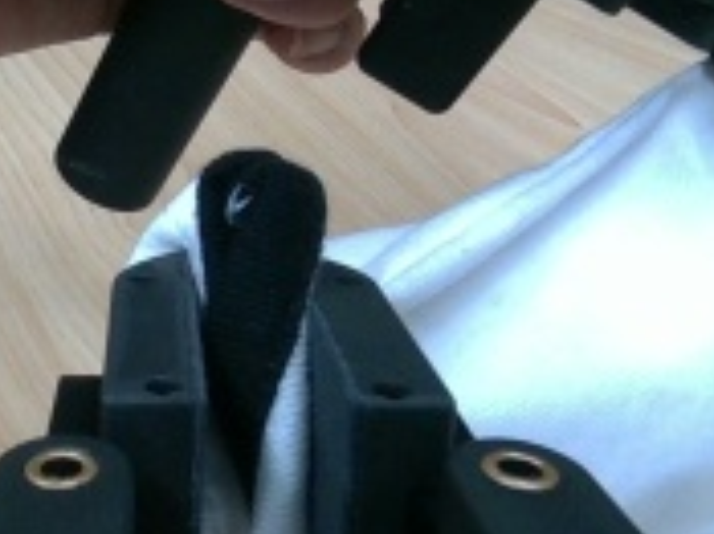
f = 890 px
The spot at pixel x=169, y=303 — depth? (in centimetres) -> about 8.9 cm
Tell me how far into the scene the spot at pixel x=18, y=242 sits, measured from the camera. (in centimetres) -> about 32.3 cm
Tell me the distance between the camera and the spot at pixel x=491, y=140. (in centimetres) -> about 38.3 cm
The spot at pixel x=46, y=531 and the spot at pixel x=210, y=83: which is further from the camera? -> the spot at pixel x=210, y=83
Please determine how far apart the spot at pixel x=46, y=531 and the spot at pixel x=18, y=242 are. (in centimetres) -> about 28.8 cm
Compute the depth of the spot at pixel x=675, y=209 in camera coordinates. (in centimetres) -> about 12.1 cm
